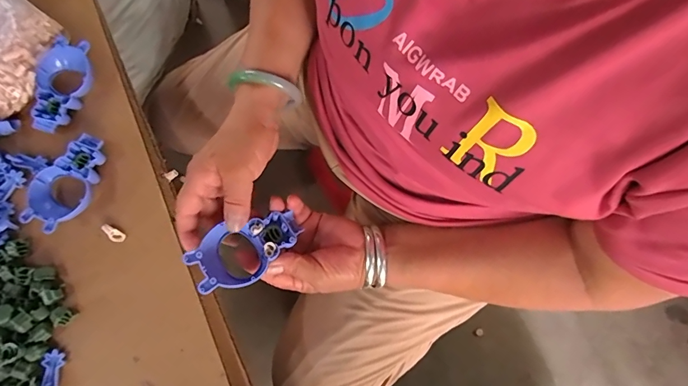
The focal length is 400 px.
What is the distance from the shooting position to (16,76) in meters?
0.426

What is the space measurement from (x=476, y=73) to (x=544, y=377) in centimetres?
76.4

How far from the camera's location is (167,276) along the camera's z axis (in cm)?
40.2

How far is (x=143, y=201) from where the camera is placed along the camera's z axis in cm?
42.5

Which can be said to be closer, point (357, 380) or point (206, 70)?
point (357, 380)

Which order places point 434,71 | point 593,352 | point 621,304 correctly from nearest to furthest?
point 434,71, point 621,304, point 593,352

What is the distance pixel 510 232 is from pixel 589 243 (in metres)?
0.056

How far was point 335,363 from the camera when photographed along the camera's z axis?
435 mm

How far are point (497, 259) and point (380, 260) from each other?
4.13 inches

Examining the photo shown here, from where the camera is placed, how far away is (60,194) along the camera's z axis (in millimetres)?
431

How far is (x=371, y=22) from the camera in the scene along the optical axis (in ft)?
0.775

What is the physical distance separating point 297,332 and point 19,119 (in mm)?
391

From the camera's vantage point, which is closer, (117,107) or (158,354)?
(158,354)

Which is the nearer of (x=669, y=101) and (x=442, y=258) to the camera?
(x=669, y=101)

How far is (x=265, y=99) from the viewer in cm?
35.4

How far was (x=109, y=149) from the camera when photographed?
43.7 centimetres

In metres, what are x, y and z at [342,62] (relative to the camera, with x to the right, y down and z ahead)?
(-0.001, -0.094, 0.286)

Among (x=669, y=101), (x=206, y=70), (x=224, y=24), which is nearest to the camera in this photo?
(x=669, y=101)

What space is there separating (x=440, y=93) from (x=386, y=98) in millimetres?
46

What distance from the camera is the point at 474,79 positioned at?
20.8 cm

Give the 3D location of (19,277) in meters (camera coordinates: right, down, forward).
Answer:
(-0.322, 0.084, 0.397)

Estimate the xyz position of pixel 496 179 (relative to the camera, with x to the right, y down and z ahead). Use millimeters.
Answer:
(91, -8, 240)

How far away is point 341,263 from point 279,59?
0.195m
